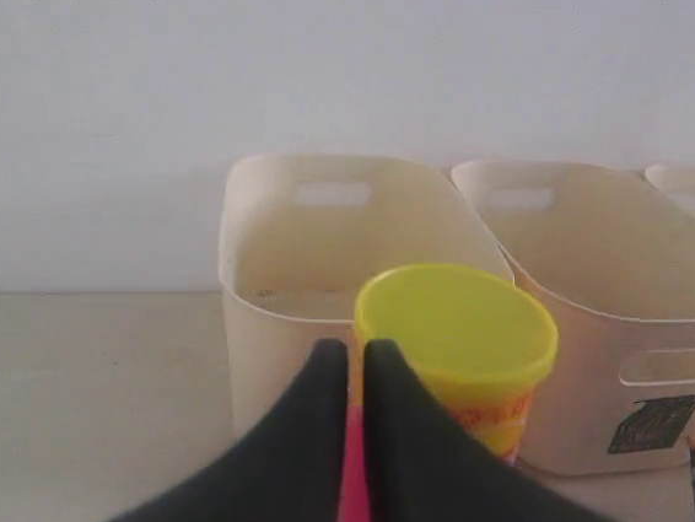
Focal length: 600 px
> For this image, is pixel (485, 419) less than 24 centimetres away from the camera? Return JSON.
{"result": true}
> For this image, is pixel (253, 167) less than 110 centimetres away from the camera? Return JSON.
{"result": true}
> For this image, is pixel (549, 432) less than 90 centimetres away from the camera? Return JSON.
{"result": true}
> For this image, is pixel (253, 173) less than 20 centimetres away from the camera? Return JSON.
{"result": false}
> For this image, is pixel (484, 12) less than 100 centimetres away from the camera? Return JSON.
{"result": true}
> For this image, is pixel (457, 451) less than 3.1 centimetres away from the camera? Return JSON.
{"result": false}
